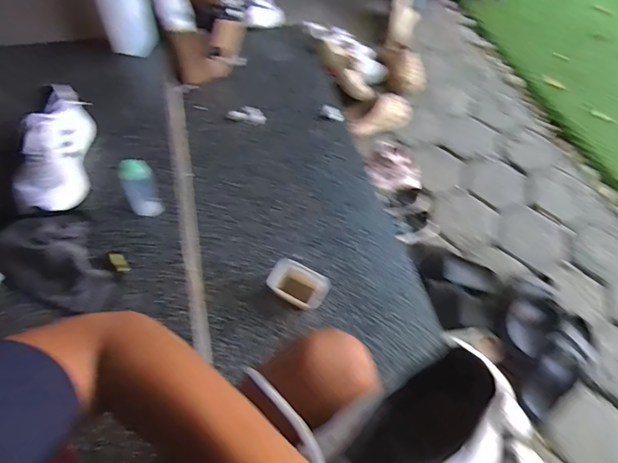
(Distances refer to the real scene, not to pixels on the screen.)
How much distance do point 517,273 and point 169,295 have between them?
3.123 feet

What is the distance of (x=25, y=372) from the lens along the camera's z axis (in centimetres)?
25.2

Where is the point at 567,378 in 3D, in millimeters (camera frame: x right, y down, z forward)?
(595, 339, 955)

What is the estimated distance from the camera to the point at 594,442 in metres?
0.92

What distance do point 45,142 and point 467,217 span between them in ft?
3.73

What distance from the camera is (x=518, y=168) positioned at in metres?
1.40

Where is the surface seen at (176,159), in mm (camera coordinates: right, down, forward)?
(-316, -172, 939)

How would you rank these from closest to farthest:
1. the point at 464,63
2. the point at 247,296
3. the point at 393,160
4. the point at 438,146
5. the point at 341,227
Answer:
1. the point at 247,296
2. the point at 341,227
3. the point at 393,160
4. the point at 438,146
5. the point at 464,63

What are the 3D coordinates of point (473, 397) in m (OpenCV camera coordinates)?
(0.111, 0.112, 0.279)

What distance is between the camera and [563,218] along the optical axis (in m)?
1.33

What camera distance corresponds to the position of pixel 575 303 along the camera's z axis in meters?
1.17

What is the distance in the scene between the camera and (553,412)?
94.6 cm

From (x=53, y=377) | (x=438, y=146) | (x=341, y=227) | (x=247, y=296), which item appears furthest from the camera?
(x=438, y=146)

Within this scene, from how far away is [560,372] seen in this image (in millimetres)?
958

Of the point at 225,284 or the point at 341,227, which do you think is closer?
the point at 225,284

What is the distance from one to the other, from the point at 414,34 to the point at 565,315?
1.20 meters

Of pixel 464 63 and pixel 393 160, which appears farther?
pixel 464 63

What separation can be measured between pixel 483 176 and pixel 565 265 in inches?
14.79

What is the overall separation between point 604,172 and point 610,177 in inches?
0.96

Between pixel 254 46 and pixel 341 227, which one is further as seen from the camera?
pixel 254 46

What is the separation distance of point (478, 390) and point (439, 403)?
0.03m

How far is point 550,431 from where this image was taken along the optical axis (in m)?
0.93

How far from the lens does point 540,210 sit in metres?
1.35
